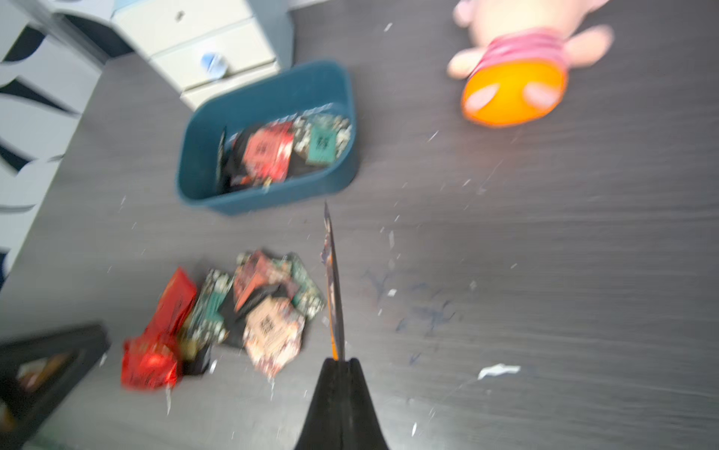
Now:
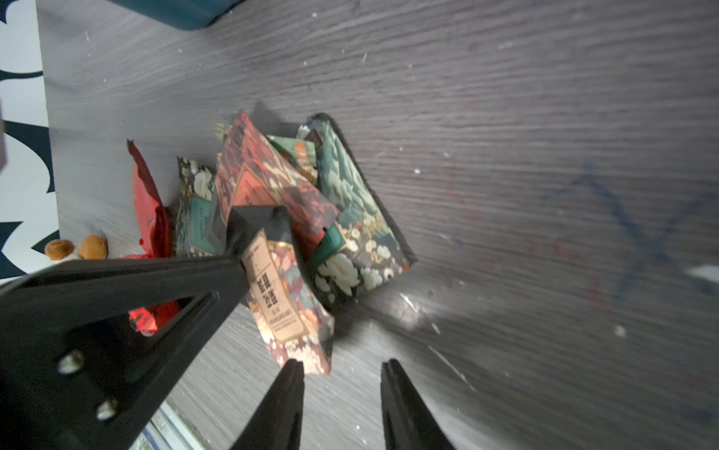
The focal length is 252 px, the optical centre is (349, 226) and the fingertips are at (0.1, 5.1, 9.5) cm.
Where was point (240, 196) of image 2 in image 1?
[252, 284]
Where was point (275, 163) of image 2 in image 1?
[273, 269]
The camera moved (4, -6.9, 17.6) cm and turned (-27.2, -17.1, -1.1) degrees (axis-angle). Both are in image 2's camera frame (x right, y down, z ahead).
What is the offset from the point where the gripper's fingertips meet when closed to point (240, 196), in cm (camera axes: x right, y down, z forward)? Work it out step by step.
Match in image 1: (252, 284)
Lens distortion: small
Corrected for the turn = (252, 284) rotated by (27.2, 17.1, 1.1) degrees = (333, 160)
Disparity in x = 333 - 240 = 93 px
Pixels from centre = 333 - 349 = -16 px
Depth = (focal length * move right - pixels from centre * move ahead) / disparity = (252 * 4 - (-16) * 17.6) / 93 = (1008 - (-281.6)) / 93 = 1289.6 / 93 = 13.9 cm
Right of the camera ~ -6.0 cm
Down from the camera ~ -1.5 cm
From the fingertips = (right, down, depth) - fingertips = (-6.0, -1.5, 13.9) - (0.1, 5.1, 9.5) = (-6.1, -6.6, 4.4) cm
Between the fingers? no
